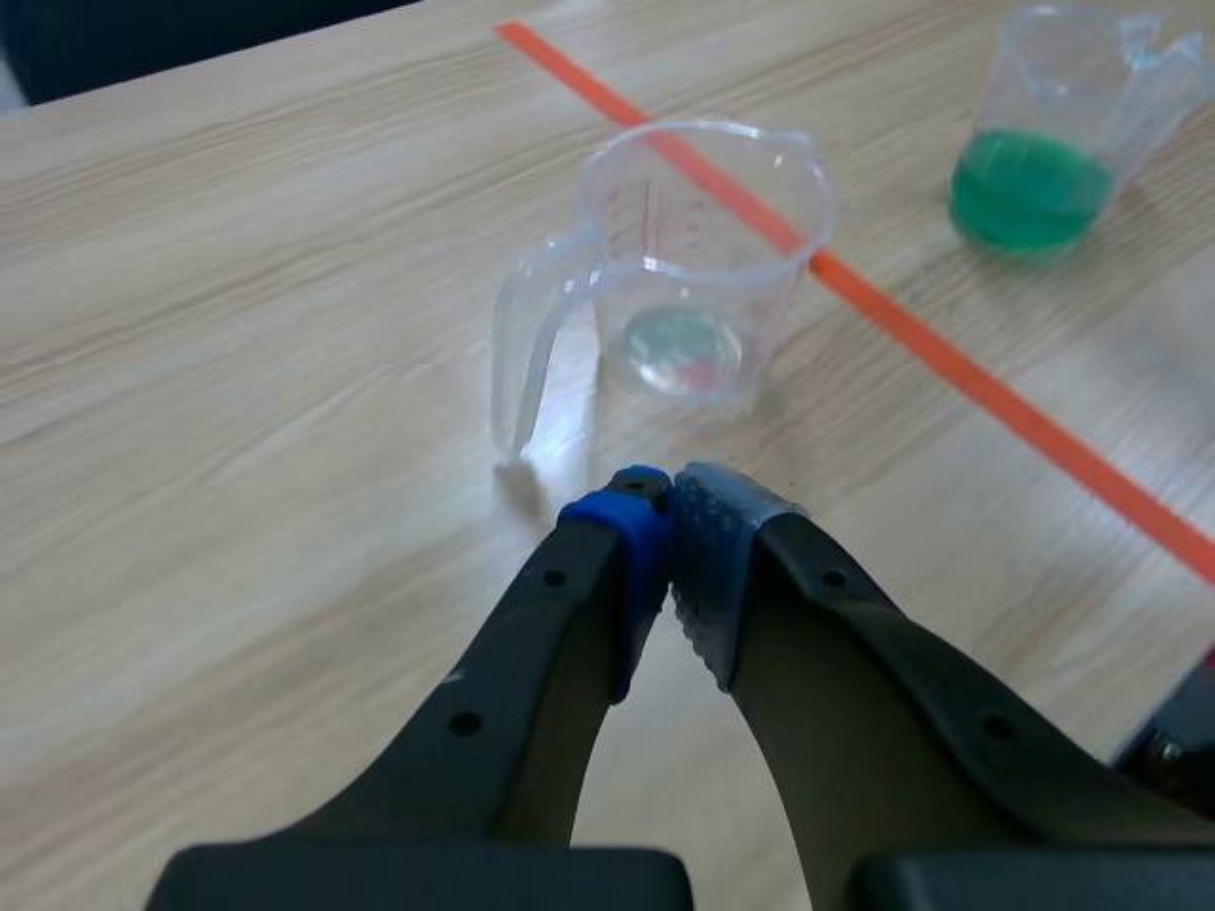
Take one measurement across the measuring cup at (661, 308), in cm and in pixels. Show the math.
Physical size ≈ 11.2 cm
Opposite edges: (618, 138), (685, 403)
Size in the image = √((685 − 618)² + (403 − 138)²) = 273 px
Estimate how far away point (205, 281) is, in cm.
35.2
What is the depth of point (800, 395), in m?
0.33
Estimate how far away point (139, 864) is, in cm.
21.5
